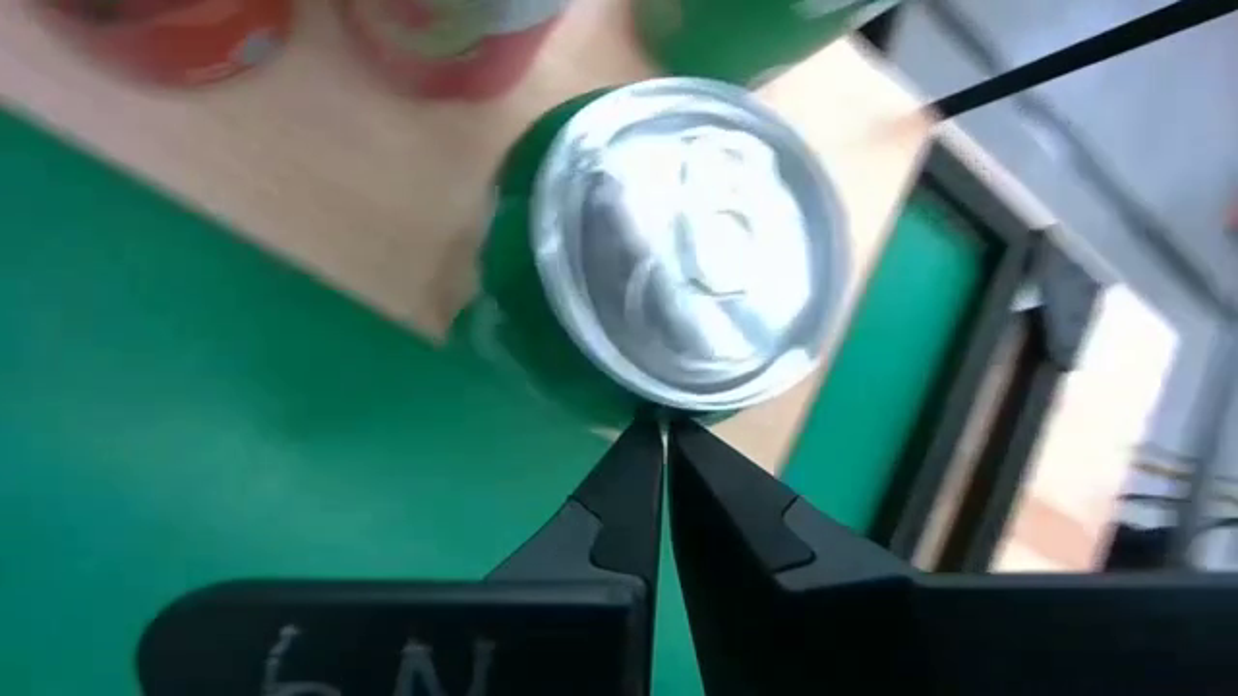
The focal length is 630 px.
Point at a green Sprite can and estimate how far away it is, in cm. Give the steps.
Pixel: (664, 260)
Edge pixels: (612, 426), (715, 81)
Size in pixels = sqrt((715 - 612)^2 + (426 - 81)^2) = 360 px
True size: about 6.1 cm
Distance from the camera = focal length * true size / size in pixels = 630 * 6.1 / 360 = 10.7 cm
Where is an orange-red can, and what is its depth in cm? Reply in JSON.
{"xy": [178, 41], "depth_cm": 15.1}
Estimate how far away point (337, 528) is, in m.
0.238
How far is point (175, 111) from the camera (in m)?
0.179
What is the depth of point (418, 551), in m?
0.249
